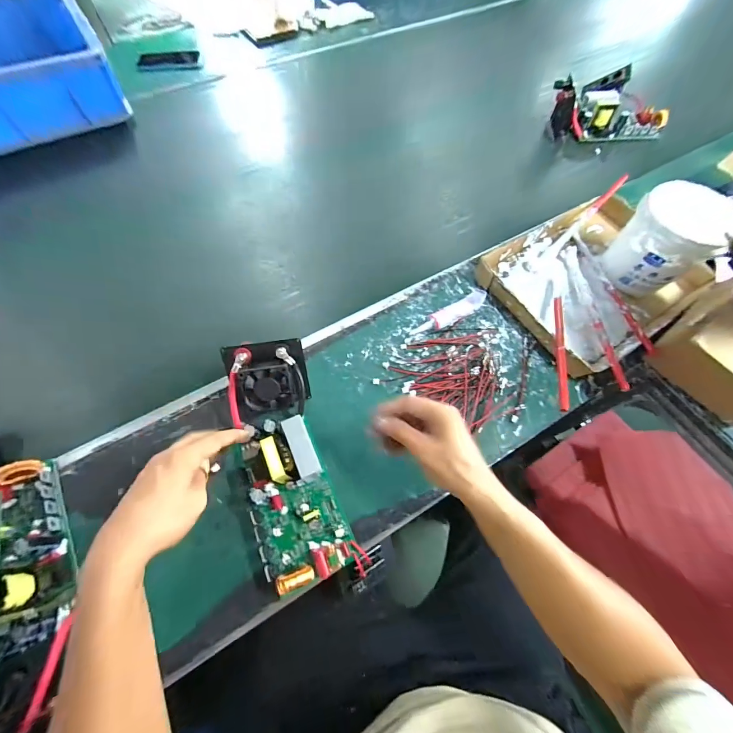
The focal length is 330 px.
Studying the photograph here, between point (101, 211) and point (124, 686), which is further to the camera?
point (101, 211)

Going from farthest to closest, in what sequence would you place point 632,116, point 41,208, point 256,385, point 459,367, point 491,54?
point 491,54 → point 632,116 → point 41,208 → point 459,367 → point 256,385

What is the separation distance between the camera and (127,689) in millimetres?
247

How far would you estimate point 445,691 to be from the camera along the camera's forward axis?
1.358 feet

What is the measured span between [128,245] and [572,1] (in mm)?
2103

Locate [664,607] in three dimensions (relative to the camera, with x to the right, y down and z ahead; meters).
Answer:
(0.679, 0.548, 0.750)

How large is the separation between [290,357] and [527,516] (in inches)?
12.17

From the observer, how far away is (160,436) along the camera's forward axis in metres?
0.428

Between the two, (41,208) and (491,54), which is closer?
(41,208)

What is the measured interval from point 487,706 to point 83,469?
56.6 centimetres

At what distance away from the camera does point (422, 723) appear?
1.151ft

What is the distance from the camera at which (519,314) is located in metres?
0.502

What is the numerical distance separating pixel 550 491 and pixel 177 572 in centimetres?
95.6

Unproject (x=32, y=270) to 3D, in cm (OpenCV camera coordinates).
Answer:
(-66.9, -19.1, 66.0)

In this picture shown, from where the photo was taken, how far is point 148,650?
268 millimetres

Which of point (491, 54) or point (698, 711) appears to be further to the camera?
point (491, 54)

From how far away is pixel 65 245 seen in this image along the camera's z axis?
26.92 inches

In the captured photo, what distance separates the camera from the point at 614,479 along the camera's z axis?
85.9cm

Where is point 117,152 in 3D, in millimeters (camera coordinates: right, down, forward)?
(-550, -473, 729)

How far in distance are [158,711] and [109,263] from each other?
793mm

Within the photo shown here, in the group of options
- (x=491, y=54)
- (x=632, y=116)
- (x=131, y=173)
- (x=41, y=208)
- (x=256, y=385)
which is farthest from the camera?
(x=491, y=54)

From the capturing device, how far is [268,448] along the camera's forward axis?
1.218ft

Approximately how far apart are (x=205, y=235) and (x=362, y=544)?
2.855ft
